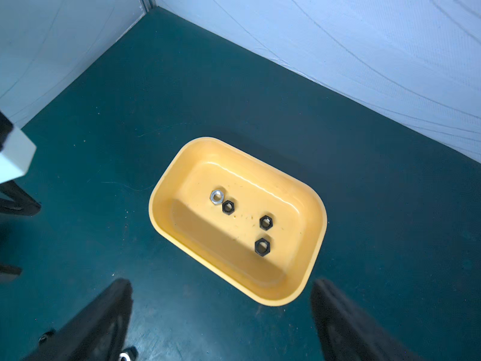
How far ahead along the tool axis is the yellow box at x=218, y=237 from the TCP?
(a) 11 cm (b) 21 cm

b

Would lining up on the gripped black nut at x=228, y=207 mean heading right?
(a) No (b) Yes

b

if the hand moves 17 cm straight ahead, does it still fall short of the gripped black nut at x=228, y=207
(a) Yes (b) No

a

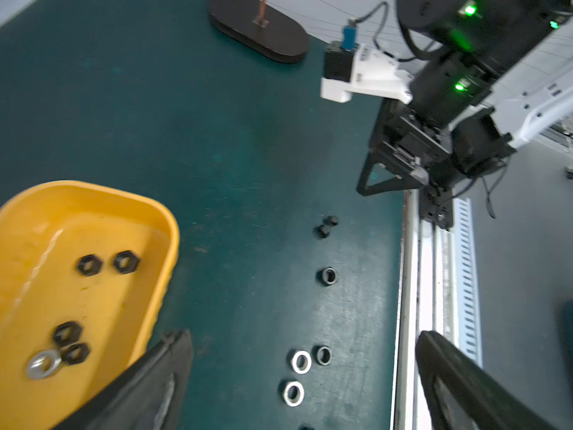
How far ahead along the tool axis is the small black nut at x=68, y=332 from the TCP?
(a) 11 cm (b) 19 cm (c) 4 cm (d) 7 cm

a

Would lining up on the small black nut at x=68, y=332 mean heading right?
(a) No (b) Yes

a

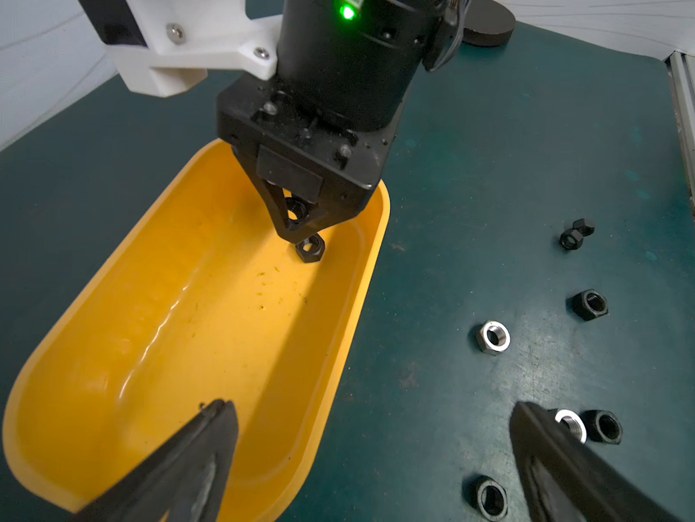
How far ahead along the tool axis is the silver nut at x=492, y=334 from the TCP?
(a) 9 cm (b) 13 cm (c) 31 cm (d) 20 cm

b

Would lining up on the black nut at x=588, y=303 mean heading right?
(a) No (b) Yes

b

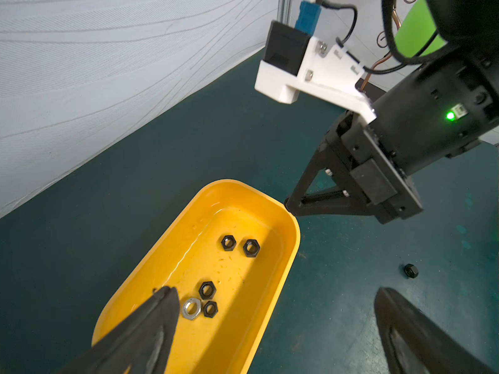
How far ahead along the tool axis is the silver nut at x=191, y=304 from the TCP?
(a) 12 cm (b) 21 cm

a

Would lining up on the small black nut at x=210, y=308 mean heading right?
(a) Yes (b) No

b

